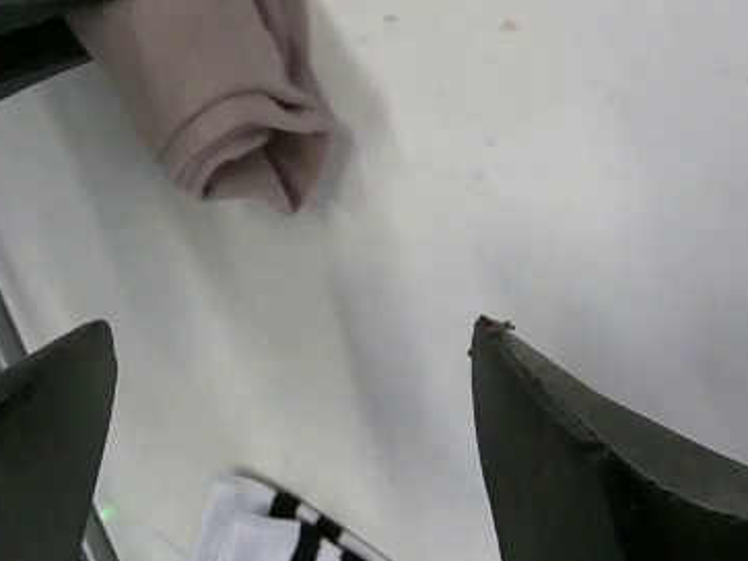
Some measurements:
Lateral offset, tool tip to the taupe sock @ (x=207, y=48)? 2.2 centimeters left, more or less.
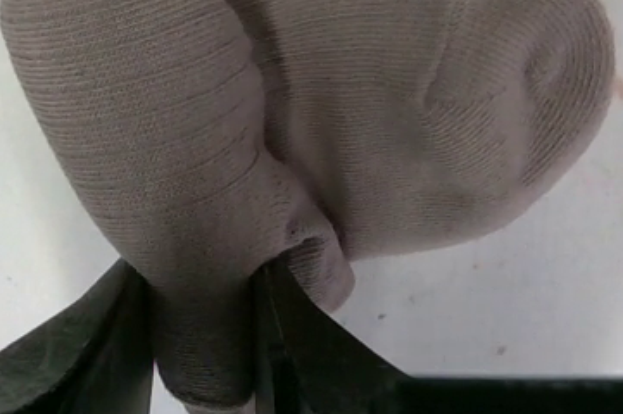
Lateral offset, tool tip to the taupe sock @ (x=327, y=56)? 2.3 centimeters right, more or less.
